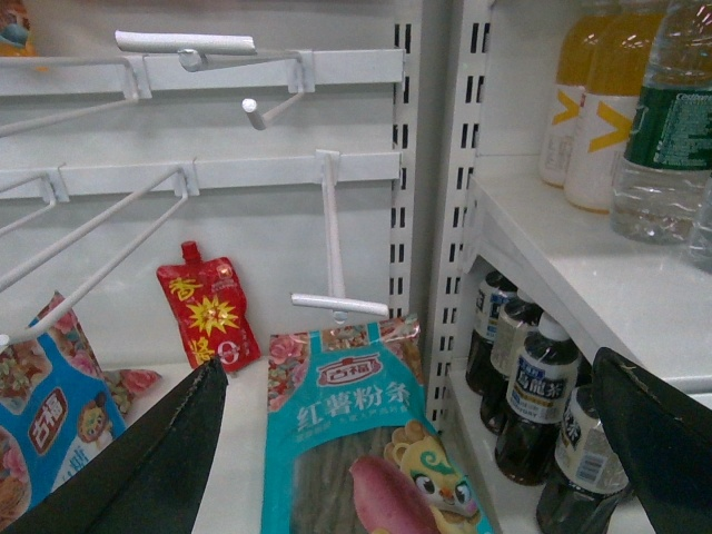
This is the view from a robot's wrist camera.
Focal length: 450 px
What's the vertical misalignment between the gripper heading and the teal snack bag at pixel (60, 417), seen in the wrist cam? (Unit: mm) down 179 mm
In the wrist camera, up or down from the end effector centerline, how far is the teal noodle packet at pixel (357, 461)? (Unit: mm) down 283 mm
How far are you from the shelf lip at pixel (606, 286)? Measure from the fingertips. (Unit: mm) approximately 259 mm
gripper to the teal snack bag at pixel (60, 417): go left or go right? left
From the jaws, how far left or right is the teal noodle packet at pixel (357, 461)? (Unit: mm) left 15 mm
